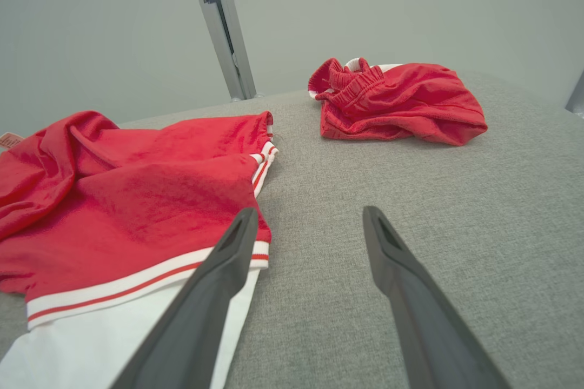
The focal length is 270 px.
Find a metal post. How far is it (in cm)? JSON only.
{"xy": [226, 49], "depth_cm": 67.6}
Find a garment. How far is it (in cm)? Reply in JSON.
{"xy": [117, 199], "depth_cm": 19.7}
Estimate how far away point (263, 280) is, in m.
0.17
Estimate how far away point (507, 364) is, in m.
0.13
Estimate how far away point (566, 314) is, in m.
0.14
